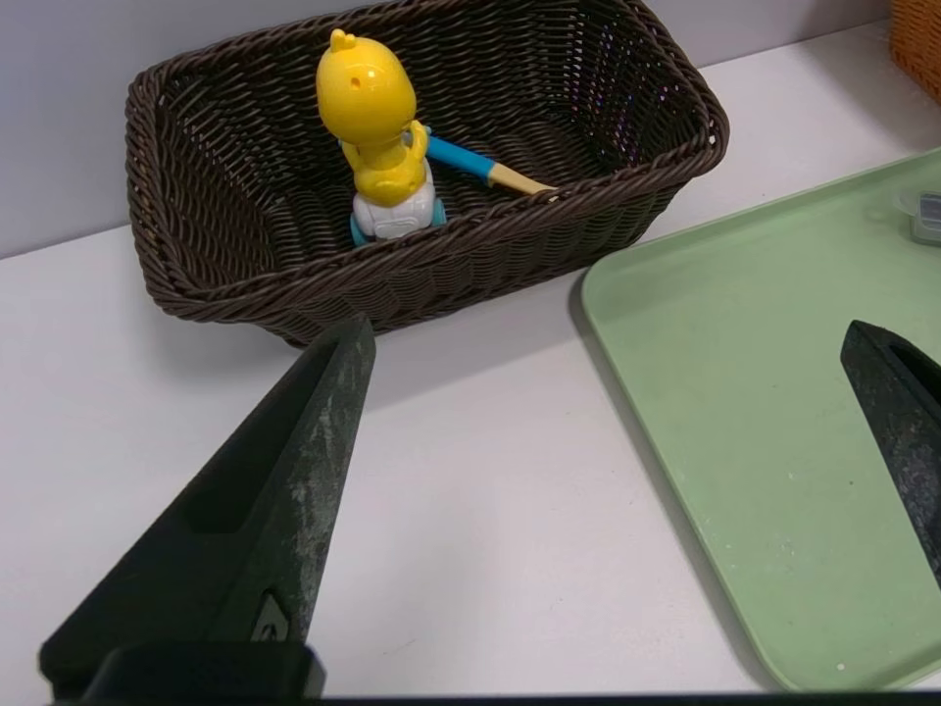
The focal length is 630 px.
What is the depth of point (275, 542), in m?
0.074
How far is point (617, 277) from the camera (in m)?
0.398
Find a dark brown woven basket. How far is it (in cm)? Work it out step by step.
Position in the image: (426, 284)
Endpoints: (130, 221), (716, 97)
Span in pixels = √((716 − 130)² + (221 − 97)²) = 599 px
Real span ≈ 30.4 cm
Depth = focal length × real span ÷ span in pixels = 630 × 30.4 ÷ 599 = 32.0 cm
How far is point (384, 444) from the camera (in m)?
0.349
